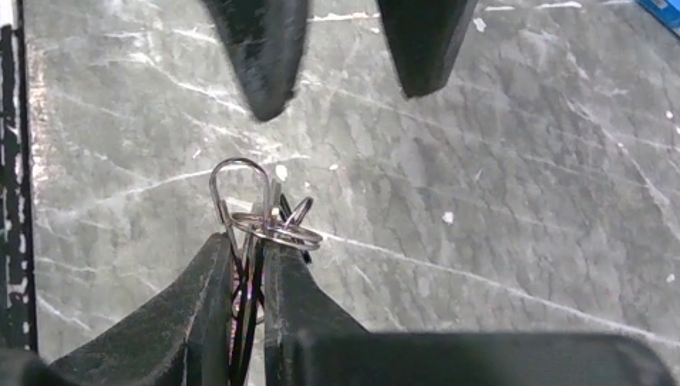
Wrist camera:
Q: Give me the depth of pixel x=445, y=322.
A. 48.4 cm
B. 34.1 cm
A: B. 34.1 cm
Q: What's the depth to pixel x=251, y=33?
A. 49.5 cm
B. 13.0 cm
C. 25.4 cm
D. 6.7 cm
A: B. 13.0 cm
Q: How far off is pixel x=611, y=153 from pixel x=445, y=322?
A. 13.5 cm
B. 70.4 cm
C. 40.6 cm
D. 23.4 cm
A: A. 13.5 cm
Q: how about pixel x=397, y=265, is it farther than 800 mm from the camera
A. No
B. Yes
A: A. No
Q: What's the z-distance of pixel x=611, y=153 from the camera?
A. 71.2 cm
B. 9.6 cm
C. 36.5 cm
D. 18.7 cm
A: C. 36.5 cm
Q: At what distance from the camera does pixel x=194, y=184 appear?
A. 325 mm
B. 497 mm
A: A. 325 mm
